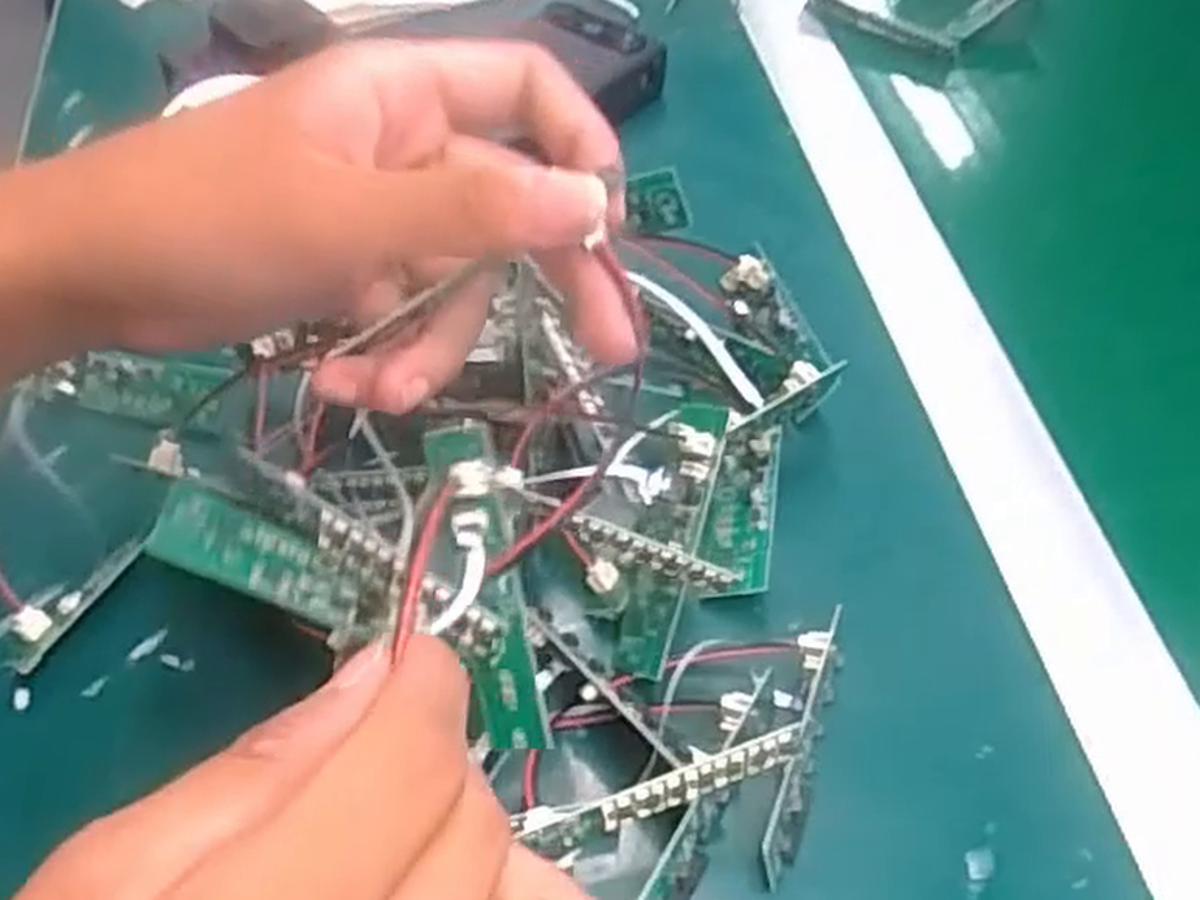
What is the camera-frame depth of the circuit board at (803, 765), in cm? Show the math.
Opposite edges: (821, 630), (774, 890)
Physical size across the view ≈ 7.4 cm
Apparent size = √((821 − 774)² + (890 − 630)²) = 264 px
Focal length ≈ 1190 px
Distance from the camera = focal length × physical size ÷ apparent size = 1190 × 7.4 ÷ 264 = 33.4 cm
